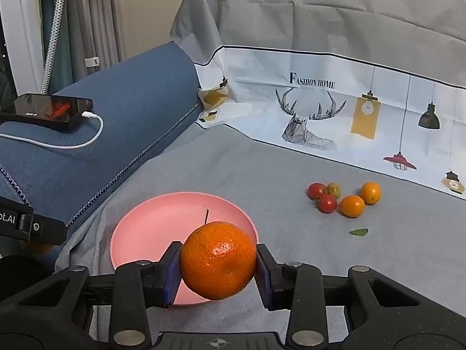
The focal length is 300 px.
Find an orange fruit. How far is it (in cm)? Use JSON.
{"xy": [218, 254], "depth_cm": 12.1}
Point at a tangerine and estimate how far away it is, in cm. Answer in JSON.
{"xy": [371, 191], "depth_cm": 47.2}
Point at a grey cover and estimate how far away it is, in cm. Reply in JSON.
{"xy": [414, 22], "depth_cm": 54.1}
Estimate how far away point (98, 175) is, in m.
0.443
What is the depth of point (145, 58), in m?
0.649
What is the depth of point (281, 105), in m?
0.747
